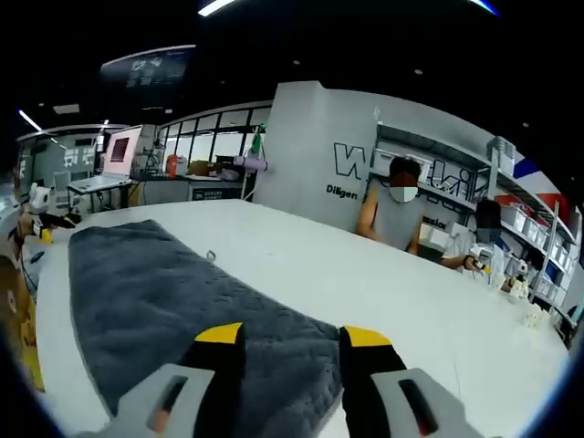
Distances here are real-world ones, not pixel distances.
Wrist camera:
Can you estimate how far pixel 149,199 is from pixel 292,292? approx 203.3 cm
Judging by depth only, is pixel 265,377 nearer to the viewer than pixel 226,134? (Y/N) Y
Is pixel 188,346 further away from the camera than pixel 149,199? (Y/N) N
